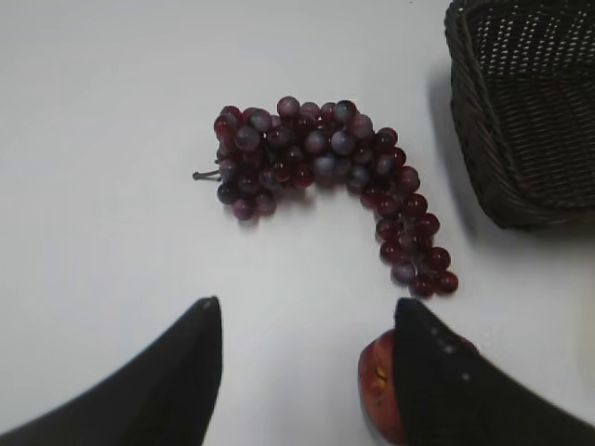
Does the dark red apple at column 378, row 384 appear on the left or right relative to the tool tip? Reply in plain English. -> To reach the dark red apple at column 378, row 384, the hand has to go right.
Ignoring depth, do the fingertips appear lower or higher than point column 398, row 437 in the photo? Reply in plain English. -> The fingertips are higher in the photo.
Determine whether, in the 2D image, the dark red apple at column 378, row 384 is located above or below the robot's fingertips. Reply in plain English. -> In the 2D image, the dark red apple at column 378, row 384 is below the robot's fingertips.
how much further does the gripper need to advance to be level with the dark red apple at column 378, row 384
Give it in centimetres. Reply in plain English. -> The dark red apple at column 378, row 384 lies ahead of the gripper tips, along the gripper axis, by 14cm.
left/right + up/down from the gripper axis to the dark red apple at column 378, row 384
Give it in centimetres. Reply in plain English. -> The in-plane displacement from the gripper axis to the dark red apple at column 378, row 384 amounts to 5cm to the right and 14cm down.
